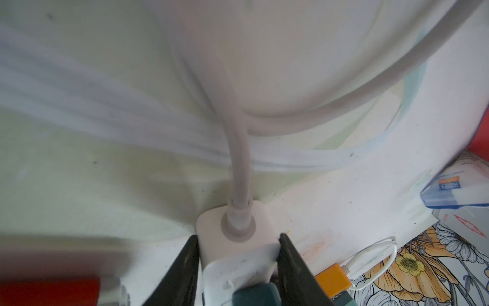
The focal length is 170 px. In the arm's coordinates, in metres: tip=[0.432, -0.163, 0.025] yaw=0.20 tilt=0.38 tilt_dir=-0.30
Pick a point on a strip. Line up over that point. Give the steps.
Strip: pixel (238, 249)
Going straight down, the gripper lands at: (239, 245)
Error right in the picture ≈ -0.003 m
Error up in the picture ≈ 0.014 m (measured parallel to the ground, though from here the point appears below the landing spot)
Picture right, in the arm's axes = (cos(yaw), sin(yaw)) = (cos(0.20), sin(0.20)) = (0.980, 0.199)
Picture up, in the arm's axes = (-sin(yaw), cos(yaw)) = (-0.199, 0.980)
Move = error right × picture right + error up × picture up = -0.003 × (0.980, 0.199) + 0.014 × (-0.199, 0.980) = (-0.006, 0.013) m
New position = tip + move = (0.432, -0.163) + (-0.006, 0.013) = (0.426, -0.150) m
Distance to move = √((-0.006)² + 0.013²) = 0.014 m
Lined up before the move (within 0.02 m)? 0.014 < 0.02, so yes
